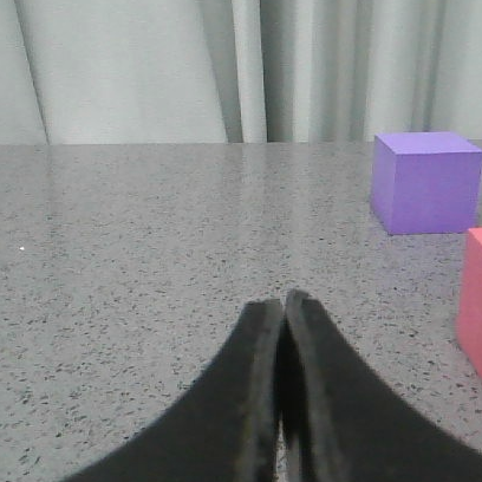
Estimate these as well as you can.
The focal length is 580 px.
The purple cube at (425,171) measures 8.0cm across.
